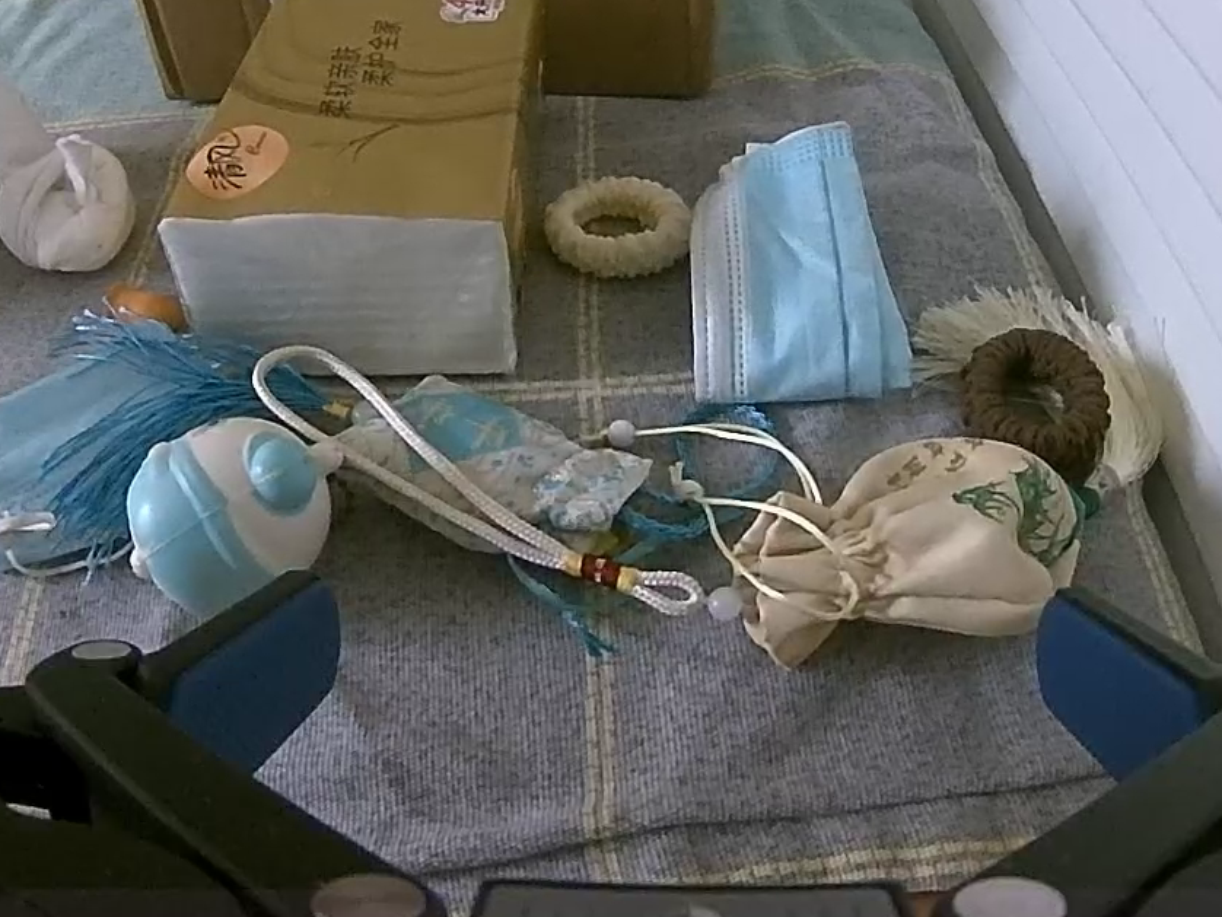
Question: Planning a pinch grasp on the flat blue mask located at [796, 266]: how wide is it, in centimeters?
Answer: 5.3 cm

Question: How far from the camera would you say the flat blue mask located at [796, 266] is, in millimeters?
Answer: 307 mm

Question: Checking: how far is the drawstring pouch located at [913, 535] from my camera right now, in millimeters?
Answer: 234 mm

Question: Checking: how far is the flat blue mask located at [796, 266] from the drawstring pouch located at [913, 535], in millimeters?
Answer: 99 mm

